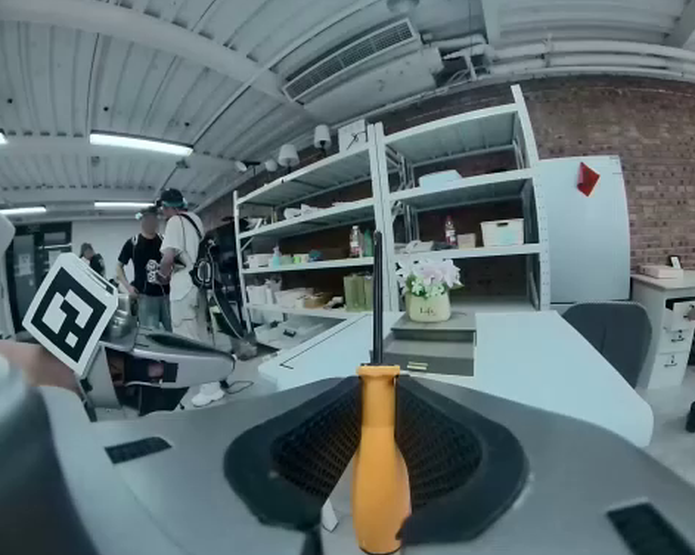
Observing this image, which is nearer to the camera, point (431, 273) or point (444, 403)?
point (444, 403)

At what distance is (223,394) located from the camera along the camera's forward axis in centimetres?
166.4

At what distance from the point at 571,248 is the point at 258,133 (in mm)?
3621

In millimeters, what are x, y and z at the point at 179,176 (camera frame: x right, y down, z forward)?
(-3148, -1797, 3468)

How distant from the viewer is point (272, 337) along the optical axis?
2.344 meters

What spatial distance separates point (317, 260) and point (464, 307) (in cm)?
126.6

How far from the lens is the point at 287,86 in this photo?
1629 millimetres

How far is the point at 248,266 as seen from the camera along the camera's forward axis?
9.015 ft

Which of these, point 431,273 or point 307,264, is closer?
point 431,273

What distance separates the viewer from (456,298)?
5.500 feet

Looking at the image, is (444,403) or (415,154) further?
(415,154)

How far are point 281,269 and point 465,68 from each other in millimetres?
2542

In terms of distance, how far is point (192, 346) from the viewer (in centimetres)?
23.2

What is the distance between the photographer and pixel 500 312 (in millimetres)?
1209

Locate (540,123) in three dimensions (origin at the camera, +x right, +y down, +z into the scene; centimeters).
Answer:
(157.6, -129.9, 120.5)

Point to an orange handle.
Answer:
(379, 480)

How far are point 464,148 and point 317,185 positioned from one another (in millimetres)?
1476

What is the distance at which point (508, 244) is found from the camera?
3.493 feet
